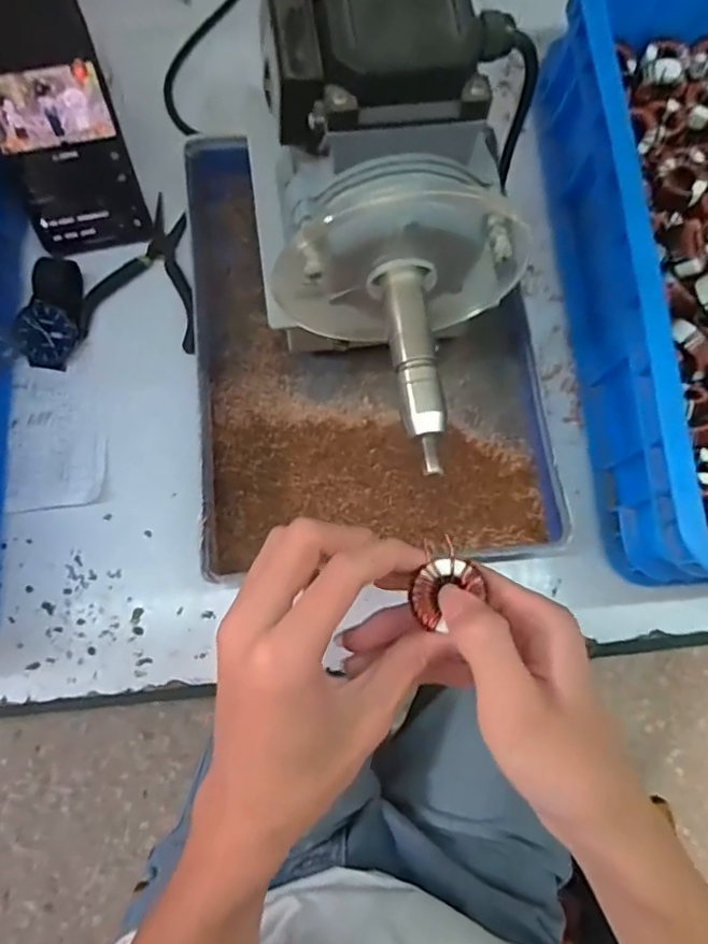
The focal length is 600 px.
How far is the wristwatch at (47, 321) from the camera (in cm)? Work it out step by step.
Opposite edges: (59, 258), (42, 368)
True span across the line of sight: about 7.7 cm
Span in the image = sqrt((59 - 42)^2 + (368 - 258)^2) = 111 px
Distance from the camera = focal length * true span / span in the image = 600 * 7.7 / 111 = 41.6 cm
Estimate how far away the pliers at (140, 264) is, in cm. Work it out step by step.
Opposite edges: (183, 212), (183, 351)
True span across the line of sight: about 9.9 cm
Span in the image = 351 - 212 = 139 px
Distance from the camera = focal length * true span / span in the image = 600 * 9.9 / 139 = 42.7 cm
